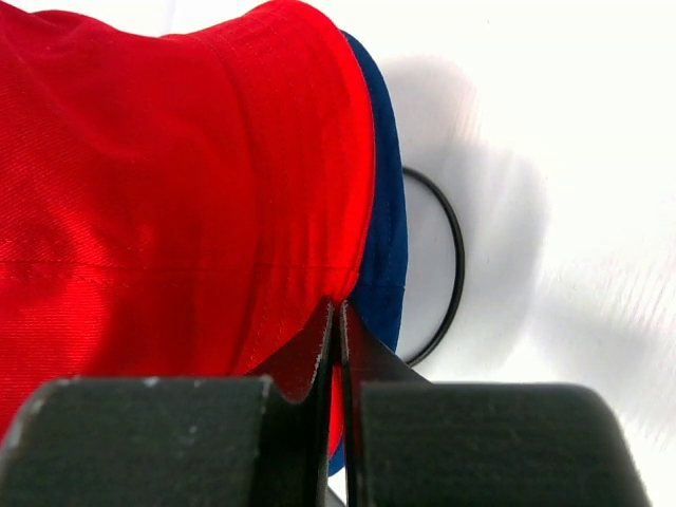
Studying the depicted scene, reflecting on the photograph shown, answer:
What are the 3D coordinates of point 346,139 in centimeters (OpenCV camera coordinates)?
(0.2, -4.4, 15.5)

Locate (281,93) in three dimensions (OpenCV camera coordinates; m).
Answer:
(-0.024, -0.064, 0.162)

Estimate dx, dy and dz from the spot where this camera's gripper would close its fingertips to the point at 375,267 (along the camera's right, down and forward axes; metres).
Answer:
(0.014, -0.012, 0.013)

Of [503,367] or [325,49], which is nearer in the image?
[325,49]

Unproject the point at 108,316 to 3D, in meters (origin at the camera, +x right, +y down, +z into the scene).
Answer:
(-0.072, 0.018, 0.126)

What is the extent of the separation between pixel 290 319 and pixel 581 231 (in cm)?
14.2

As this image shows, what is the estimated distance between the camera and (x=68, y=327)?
122mm

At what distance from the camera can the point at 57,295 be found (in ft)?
0.40

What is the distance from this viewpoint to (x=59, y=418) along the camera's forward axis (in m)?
0.03

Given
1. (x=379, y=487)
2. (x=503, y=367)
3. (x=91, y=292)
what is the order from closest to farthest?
(x=379, y=487)
(x=91, y=292)
(x=503, y=367)

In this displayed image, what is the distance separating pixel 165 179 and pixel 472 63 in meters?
0.20

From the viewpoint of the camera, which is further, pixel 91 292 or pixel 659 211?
pixel 659 211

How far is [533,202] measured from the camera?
211 millimetres

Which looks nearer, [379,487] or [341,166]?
[379,487]

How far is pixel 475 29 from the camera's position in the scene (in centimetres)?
24.8

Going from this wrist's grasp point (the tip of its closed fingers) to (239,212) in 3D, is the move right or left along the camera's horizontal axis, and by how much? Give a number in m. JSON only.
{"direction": "left", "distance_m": 0.037}

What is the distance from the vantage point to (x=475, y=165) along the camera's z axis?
238 mm

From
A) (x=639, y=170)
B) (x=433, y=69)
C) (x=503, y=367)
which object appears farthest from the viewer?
(x=433, y=69)

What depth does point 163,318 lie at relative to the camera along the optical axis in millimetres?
136

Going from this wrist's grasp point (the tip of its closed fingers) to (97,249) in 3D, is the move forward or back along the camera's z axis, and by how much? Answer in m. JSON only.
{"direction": "back", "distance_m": 0.023}

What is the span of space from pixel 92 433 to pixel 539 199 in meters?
0.22

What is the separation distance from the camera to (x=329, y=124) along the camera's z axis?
0.16 metres

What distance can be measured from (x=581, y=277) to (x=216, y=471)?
20.1cm

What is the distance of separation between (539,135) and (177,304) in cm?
19.2

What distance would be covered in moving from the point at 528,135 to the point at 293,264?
0.488ft

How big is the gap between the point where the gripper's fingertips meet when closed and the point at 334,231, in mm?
26

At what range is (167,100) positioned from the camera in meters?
0.15
